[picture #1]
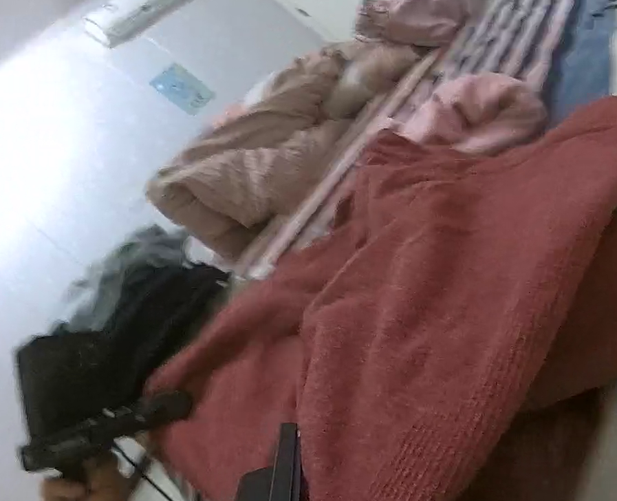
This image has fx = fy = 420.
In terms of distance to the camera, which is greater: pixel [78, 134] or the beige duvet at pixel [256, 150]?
pixel [78, 134]
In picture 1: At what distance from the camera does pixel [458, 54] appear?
80.9 cm
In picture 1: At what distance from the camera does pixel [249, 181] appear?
92.4 cm
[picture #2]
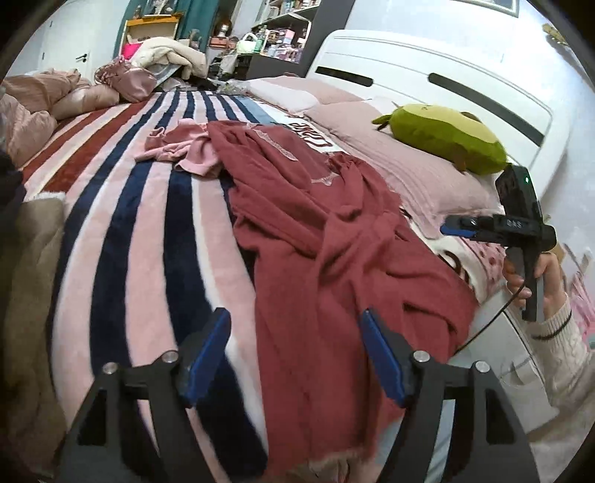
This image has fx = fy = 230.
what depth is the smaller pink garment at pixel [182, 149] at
30.8 cm
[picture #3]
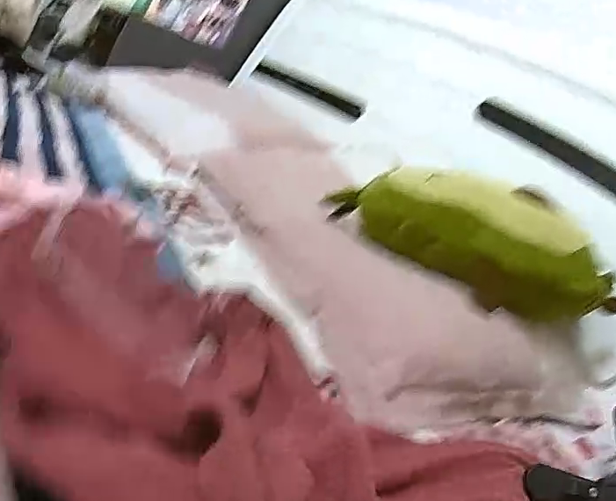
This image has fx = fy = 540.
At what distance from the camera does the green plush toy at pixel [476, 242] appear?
68.7 cm
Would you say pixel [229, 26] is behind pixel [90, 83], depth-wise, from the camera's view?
yes
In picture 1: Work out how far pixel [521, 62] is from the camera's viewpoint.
46.8 cm
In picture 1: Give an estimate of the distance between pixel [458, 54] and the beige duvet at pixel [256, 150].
51.1 cm
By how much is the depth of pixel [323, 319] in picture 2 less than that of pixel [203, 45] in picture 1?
293.1 cm
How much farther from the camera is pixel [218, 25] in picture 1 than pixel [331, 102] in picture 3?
181.1 cm
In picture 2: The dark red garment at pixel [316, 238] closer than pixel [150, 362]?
no
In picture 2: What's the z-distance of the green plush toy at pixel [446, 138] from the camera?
44.7 cm
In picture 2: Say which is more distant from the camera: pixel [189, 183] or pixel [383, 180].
pixel [383, 180]
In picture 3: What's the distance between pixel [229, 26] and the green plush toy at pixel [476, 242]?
137.7 cm
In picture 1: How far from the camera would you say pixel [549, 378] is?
10.4 cm
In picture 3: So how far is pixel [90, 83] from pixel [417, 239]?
99.2 cm
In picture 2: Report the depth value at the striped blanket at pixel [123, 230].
18.4 cm
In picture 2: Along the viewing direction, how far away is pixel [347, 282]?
18.7 cm
